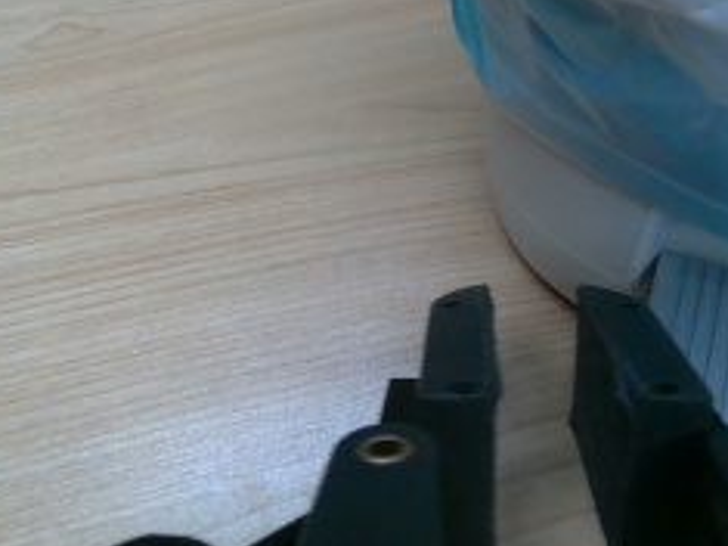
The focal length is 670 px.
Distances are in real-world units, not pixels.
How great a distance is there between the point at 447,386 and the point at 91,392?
0.294ft

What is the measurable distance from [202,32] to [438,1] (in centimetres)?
7.0

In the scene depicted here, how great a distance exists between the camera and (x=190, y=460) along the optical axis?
0.422ft

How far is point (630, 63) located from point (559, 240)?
33 millimetres

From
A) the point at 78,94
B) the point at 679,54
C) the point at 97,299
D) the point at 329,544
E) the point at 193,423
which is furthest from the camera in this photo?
the point at 78,94

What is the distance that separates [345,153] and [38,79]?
0.09 metres

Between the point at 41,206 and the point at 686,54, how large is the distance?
146 mm

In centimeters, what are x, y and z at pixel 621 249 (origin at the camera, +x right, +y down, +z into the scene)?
(4.1, -0.4, 10.2)

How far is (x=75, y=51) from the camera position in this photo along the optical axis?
0.21 m

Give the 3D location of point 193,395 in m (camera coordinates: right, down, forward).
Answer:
(-0.033, 0.024, 0.137)

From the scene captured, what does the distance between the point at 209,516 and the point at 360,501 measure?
0.07 metres

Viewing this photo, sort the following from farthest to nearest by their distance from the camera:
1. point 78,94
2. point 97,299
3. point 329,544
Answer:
point 78,94 → point 97,299 → point 329,544

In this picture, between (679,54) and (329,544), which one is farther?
(679,54)

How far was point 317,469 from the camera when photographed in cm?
12.5

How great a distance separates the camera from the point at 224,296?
150 mm

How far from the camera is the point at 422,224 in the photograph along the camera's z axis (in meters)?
0.16

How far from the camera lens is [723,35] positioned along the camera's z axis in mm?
82

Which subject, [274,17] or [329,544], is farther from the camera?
[274,17]

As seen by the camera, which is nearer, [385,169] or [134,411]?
[134,411]

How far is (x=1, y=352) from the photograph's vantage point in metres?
0.15

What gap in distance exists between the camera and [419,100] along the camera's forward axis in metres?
0.18

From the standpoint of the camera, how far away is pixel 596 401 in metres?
0.08

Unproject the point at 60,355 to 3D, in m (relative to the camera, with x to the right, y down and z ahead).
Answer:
(-0.061, 0.017, 0.146)
